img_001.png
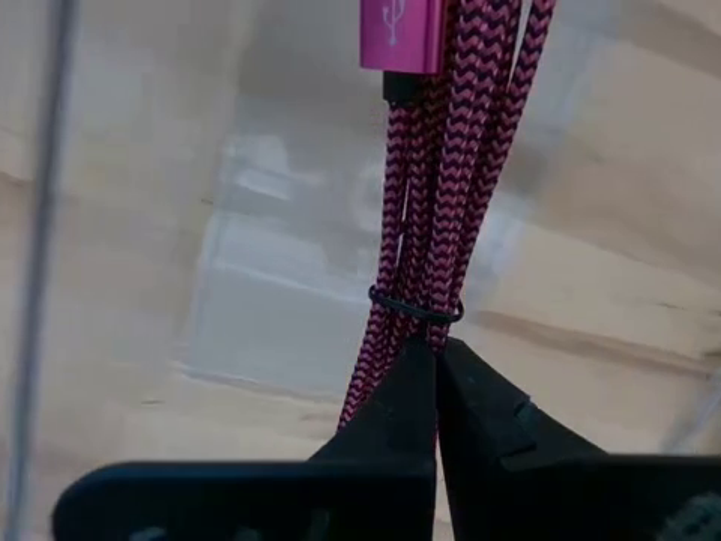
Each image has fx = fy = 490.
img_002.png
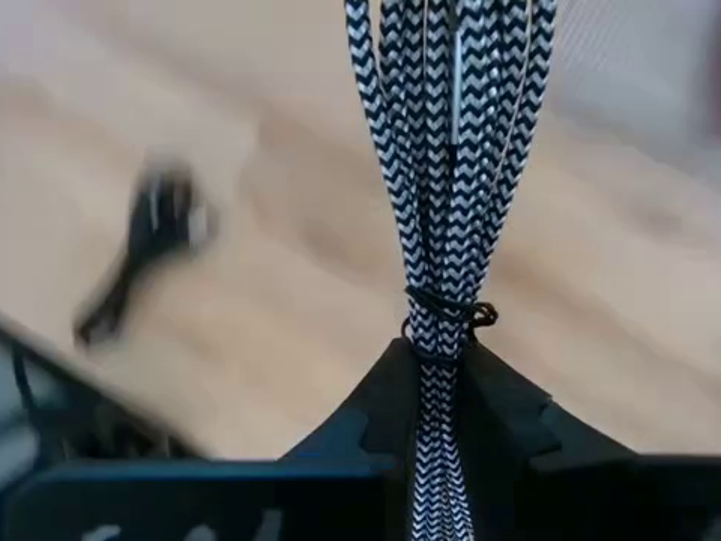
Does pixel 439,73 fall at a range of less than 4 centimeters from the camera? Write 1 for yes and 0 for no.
0
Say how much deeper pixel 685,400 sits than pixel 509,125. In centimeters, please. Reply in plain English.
Estimated 14.3 centimeters.
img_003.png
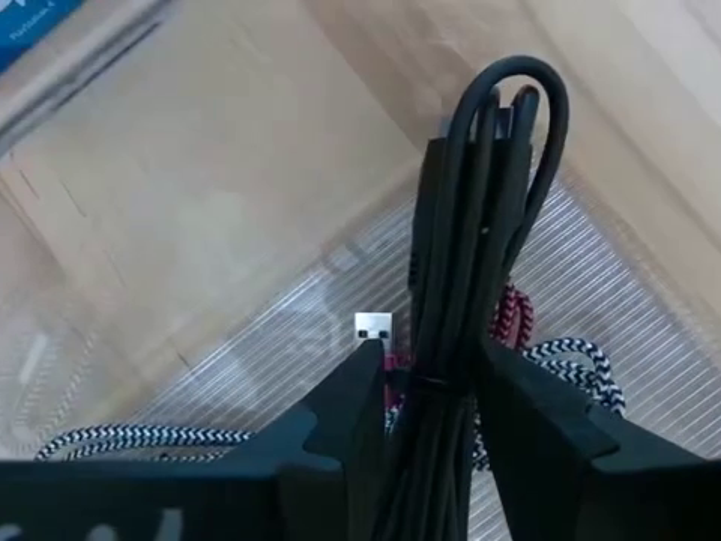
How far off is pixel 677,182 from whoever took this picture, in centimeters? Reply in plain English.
Its depth is about 13.9 centimeters.
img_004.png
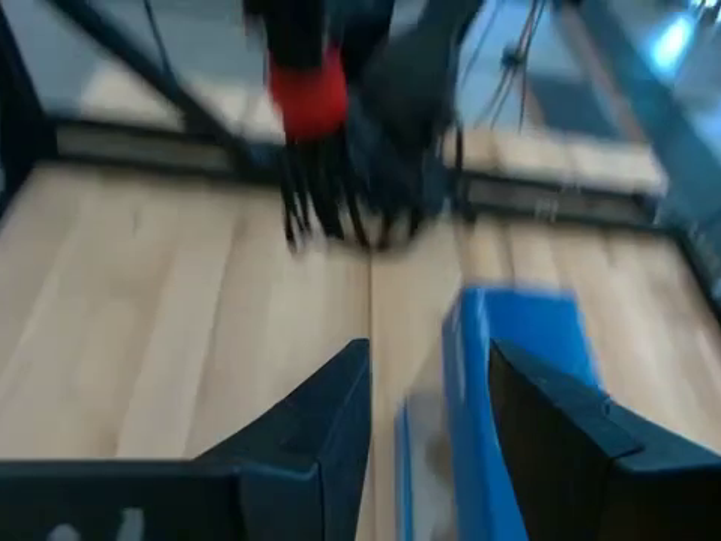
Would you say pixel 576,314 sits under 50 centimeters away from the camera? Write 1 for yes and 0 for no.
1
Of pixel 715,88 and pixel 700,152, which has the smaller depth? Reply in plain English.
Pixel 700,152, I think.
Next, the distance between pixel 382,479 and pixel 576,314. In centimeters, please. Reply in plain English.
Around 20.0 centimeters, point to point.
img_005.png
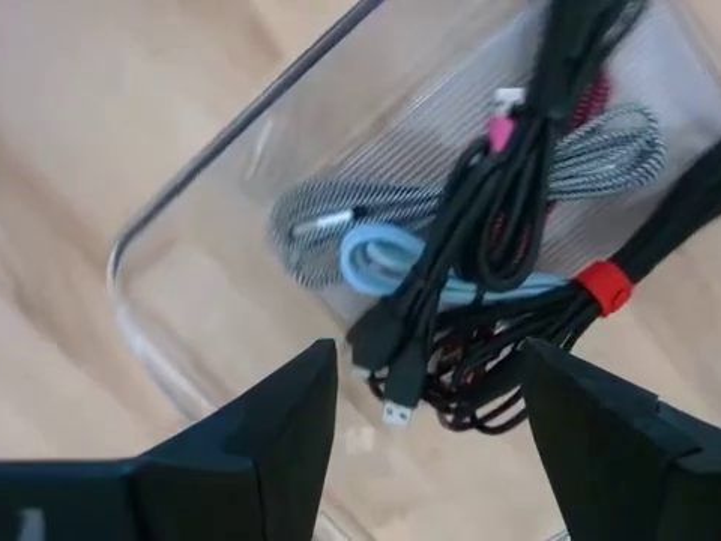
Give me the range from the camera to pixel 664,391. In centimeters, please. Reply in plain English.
Approximately 23.8 centimeters.
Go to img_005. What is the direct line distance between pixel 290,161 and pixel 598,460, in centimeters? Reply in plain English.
They're about 18.7 centimeters apart.
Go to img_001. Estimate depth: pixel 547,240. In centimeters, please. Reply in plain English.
20.9 centimeters from the camera.
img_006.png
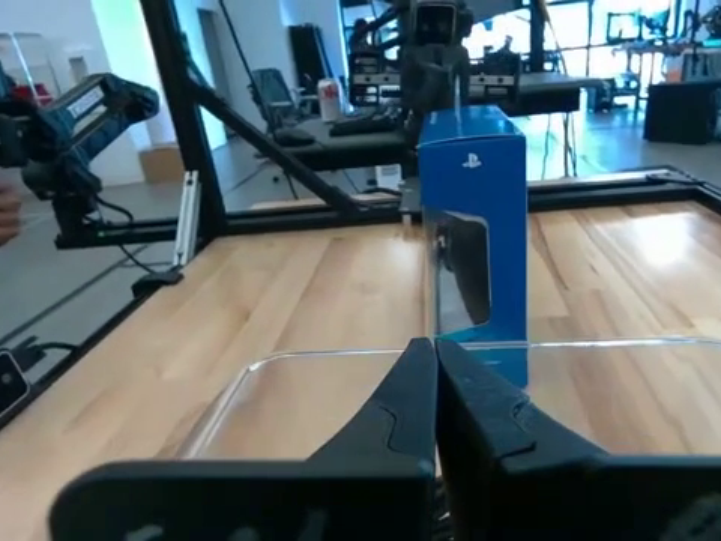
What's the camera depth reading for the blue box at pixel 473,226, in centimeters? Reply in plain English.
It's roughly 30.9 centimeters from the lens.
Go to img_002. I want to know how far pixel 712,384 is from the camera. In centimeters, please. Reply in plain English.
I'd estimate 22.1 centimeters.
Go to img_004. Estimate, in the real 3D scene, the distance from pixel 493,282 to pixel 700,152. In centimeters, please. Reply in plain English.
The distance is about 257.0 centimeters.
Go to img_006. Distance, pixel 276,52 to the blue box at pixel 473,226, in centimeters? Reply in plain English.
My estimate is 534.7 centimeters.
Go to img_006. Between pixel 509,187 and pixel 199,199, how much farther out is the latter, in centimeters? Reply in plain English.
46.1 centimeters behind.
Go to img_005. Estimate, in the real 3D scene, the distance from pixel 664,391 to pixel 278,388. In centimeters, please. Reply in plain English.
23.6 centimeters
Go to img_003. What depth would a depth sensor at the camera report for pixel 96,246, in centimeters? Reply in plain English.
About 16.0 centimeters from the camera.
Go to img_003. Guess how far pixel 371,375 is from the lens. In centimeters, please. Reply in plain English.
Looks like 8.4 centimeters.
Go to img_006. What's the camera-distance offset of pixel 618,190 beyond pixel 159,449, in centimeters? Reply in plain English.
About 35.8 centimeters further away.
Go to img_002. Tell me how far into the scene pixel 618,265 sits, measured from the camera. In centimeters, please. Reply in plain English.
About 22.5 centimeters from the camera.
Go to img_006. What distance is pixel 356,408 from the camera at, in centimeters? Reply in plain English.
Its depth is about 36.2 centimeters.
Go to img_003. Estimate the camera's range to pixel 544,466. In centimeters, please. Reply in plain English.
Depth: 6.9 centimeters.
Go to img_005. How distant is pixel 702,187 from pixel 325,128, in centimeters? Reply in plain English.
Somewhere around 16.6 centimeters.
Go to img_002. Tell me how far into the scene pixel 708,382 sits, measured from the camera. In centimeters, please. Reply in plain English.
I'd estimate 22.1 centimeters.
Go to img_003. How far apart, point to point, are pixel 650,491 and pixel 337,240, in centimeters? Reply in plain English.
roughly 11.5 centimeters
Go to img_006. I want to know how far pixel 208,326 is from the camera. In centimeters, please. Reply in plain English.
Looks like 51.3 centimeters.
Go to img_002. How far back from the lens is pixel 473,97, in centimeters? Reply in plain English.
Roughly 7.9 centimeters.
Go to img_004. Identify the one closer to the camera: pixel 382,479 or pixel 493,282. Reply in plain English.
Pixel 382,479 is nearer.
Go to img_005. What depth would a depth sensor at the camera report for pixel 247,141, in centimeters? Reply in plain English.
It's roughly 22.7 centimeters from the lens.
